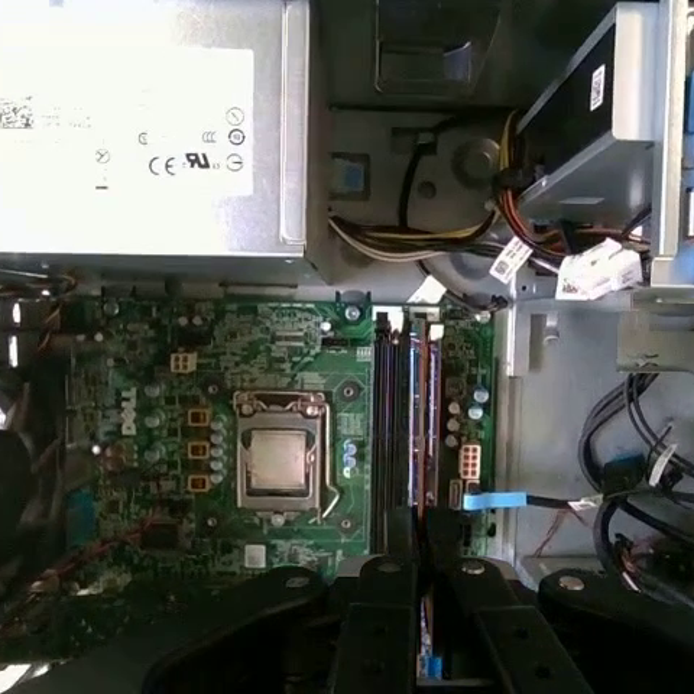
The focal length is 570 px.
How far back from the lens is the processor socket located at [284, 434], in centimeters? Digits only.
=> 31.3
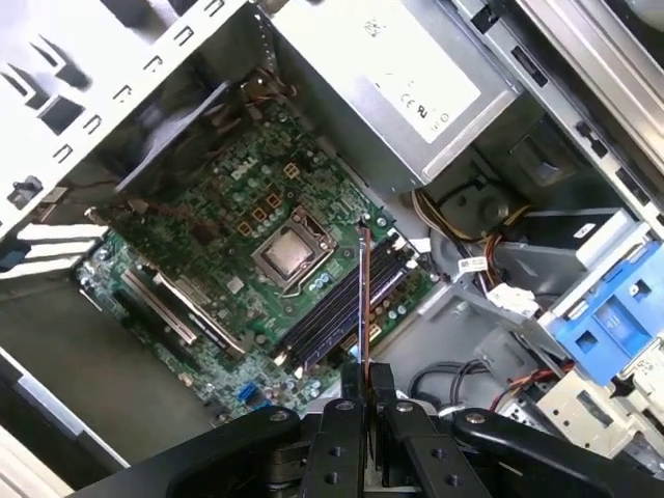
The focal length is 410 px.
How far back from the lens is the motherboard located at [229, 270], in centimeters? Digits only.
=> 37.9
